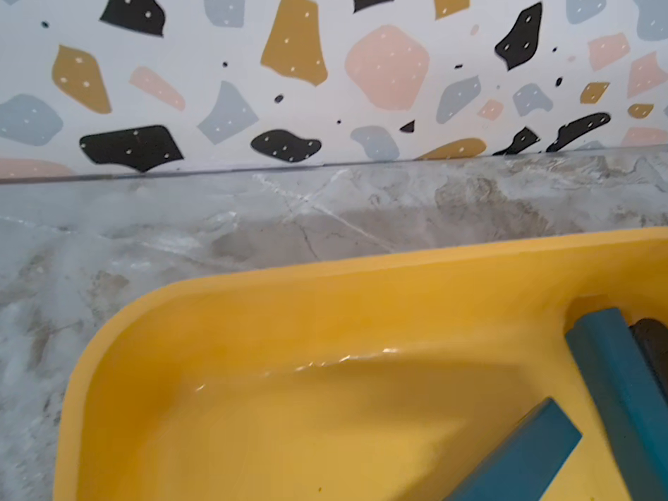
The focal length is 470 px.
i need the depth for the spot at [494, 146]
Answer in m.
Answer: Its depth is about 0.397 m.
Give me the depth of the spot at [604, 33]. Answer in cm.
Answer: It's roughly 33.5 cm from the lens.
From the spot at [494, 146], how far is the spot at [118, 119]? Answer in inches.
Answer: roughly 10.9 in
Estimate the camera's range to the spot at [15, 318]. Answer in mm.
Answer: 280 mm or so.
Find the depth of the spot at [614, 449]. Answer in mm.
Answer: That's 244 mm.
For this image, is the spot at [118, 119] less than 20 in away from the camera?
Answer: yes
